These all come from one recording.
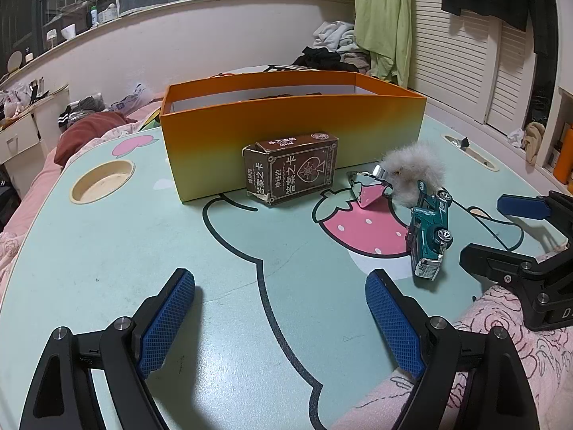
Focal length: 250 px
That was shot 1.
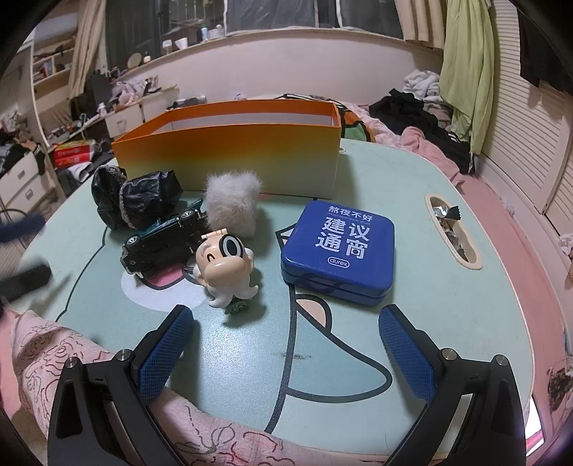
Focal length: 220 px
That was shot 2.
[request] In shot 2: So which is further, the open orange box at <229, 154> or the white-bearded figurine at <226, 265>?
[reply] the open orange box
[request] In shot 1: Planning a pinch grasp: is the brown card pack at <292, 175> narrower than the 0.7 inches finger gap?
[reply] no
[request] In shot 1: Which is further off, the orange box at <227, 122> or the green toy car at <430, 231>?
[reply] the orange box
